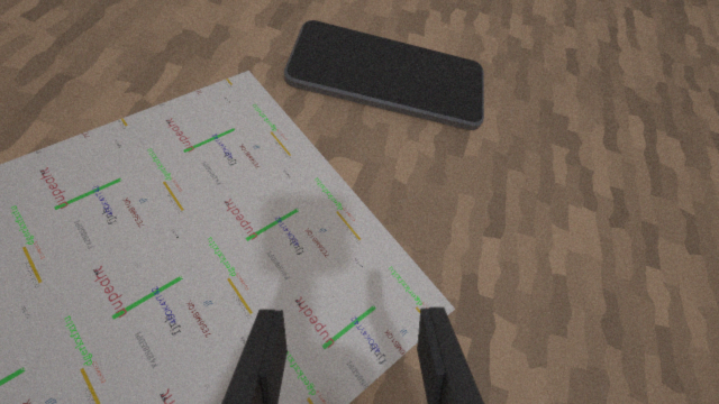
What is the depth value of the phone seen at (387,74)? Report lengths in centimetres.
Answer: ~28.9 centimetres.
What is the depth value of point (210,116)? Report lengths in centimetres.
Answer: ~25.4 centimetres.
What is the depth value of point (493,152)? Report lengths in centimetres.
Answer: ~27.9 centimetres.
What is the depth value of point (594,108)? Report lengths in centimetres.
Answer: ~32.1 centimetres.
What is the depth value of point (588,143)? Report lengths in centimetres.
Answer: ~29.9 centimetres.
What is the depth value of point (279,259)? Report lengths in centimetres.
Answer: ~21.3 centimetres.
